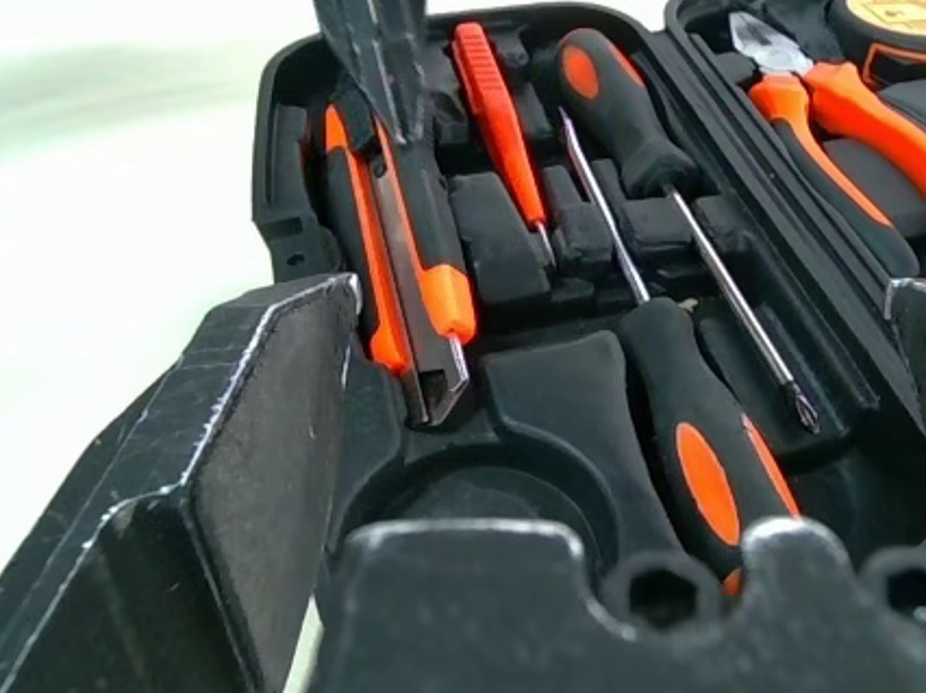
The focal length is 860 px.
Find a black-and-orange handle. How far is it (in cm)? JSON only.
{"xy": [720, 472], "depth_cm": 18.6}
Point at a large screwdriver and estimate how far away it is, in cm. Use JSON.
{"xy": [605, 87], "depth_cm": 29.3}
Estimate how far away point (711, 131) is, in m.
0.275
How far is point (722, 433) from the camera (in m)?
0.193
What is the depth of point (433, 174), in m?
0.250
